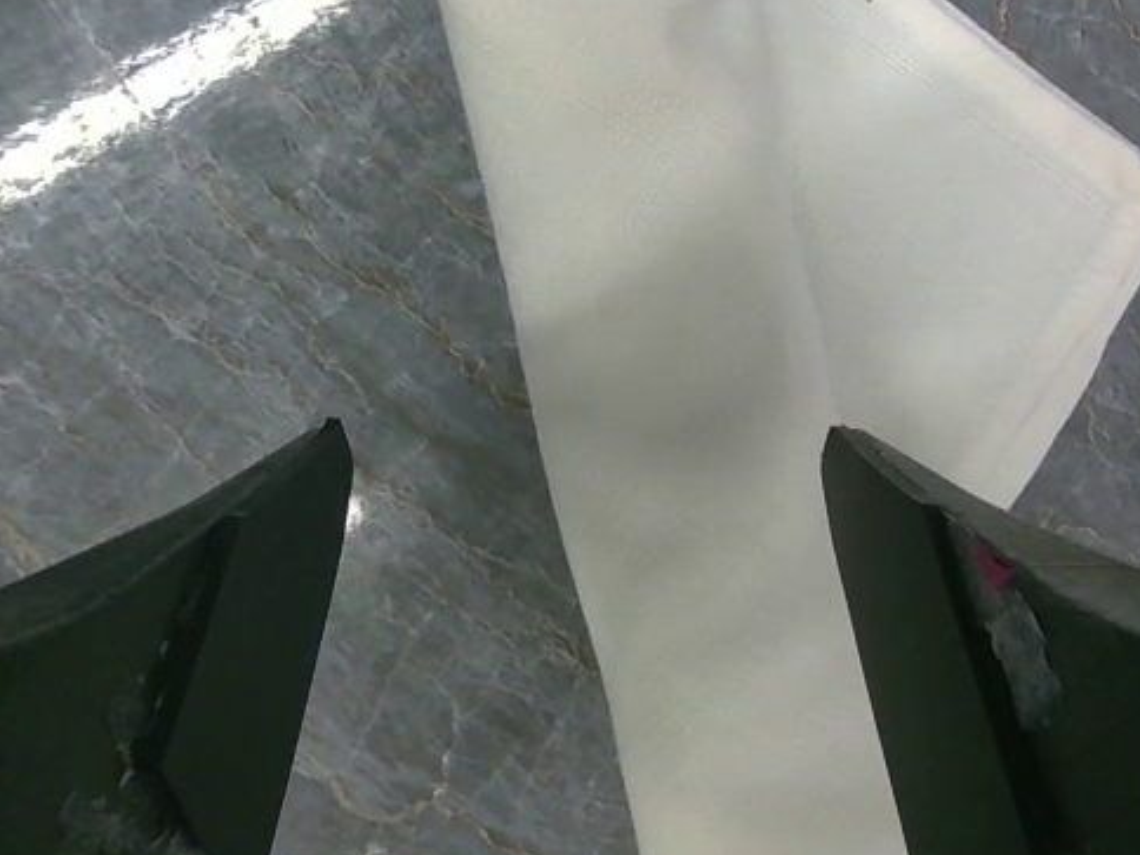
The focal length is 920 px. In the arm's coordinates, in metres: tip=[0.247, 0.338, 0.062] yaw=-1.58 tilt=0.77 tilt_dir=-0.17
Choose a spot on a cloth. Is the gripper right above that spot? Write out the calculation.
Cloth: pixel (792, 208)
Where the gripper would land: (561, 412)
Gap right in the image ≈ 0.049 m
Gap up in the image ≈ 0.039 m
Image right, in the arm's axes = (cos(yaw), sin(yaw)) = (cos(-1.58), sin(-1.58)) = (-0.009, -1.000)
Image up, in the arm's axes = (-sin(yaw), cos(yaw)) = (1.000, -0.009)
Move = gap right × image right + gap up × image up = 0.049 × (-0.009, -1.000) + 0.039 × (1.000, -0.009) = (0.039, -0.049) m
Goal = tip + move = (0.247, 0.338) + (0.039, -0.049) = (0.286, 0.289) m
Length of the move = √(0.039² + (-0.049)²) = 0.063 m
Lined up (within 0.02 m)? 0.063 ≥ 0.02, so no
